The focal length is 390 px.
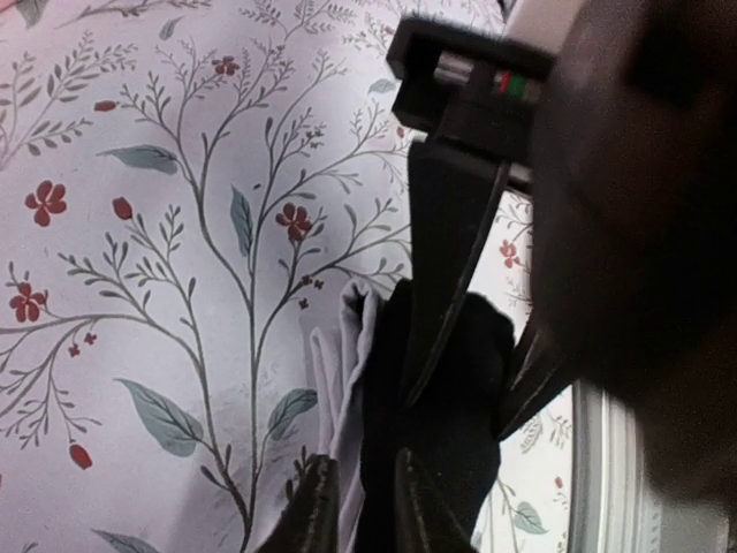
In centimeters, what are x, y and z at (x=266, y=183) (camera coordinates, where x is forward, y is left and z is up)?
(15.2, 4.0, 3.5)

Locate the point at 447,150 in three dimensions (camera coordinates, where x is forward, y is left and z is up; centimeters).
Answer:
(8.3, -1.8, 2.6)

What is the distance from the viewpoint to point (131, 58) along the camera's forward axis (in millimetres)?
138

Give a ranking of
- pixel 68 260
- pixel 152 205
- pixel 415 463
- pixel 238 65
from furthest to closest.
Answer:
1. pixel 238 65
2. pixel 152 205
3. pixel 68 260
4. pixel 415 463

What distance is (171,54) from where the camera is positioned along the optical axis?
0.149 m

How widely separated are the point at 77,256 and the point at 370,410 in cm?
11.0

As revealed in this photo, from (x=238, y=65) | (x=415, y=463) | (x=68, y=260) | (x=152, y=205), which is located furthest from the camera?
(x=238, y=65)

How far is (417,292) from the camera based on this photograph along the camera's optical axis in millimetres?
99

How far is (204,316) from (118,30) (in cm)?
14.6

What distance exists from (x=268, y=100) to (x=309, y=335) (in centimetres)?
11.0

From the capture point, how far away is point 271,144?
0.527ft

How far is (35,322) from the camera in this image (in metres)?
0.091

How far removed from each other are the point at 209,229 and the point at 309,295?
0.044m

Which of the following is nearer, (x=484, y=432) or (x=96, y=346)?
(x=96, y=346)

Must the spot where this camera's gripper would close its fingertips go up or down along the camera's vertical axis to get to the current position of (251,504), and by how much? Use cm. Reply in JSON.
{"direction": "down", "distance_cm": 2.3}

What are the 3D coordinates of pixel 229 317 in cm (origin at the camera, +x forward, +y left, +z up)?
(12.7, 4.6, -1.6)

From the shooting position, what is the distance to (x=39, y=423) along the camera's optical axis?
0.082 metres

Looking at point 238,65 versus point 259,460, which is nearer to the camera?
point 259,460

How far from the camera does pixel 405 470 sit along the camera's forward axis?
79 mm

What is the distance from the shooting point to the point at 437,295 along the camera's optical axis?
0.320 feet

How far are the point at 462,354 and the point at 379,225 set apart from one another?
71mm

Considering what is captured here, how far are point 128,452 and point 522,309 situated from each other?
19.9 centimetres

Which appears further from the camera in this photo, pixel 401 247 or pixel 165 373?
pixel 401 247

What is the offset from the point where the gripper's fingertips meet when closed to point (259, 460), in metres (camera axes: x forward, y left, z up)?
(0.020, 0.035, -0.010)

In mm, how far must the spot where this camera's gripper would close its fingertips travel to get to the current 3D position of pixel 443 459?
33

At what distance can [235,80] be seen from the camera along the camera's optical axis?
163 mm

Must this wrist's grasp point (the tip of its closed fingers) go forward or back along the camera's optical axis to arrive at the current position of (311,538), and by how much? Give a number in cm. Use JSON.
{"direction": "back", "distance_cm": 3.6}
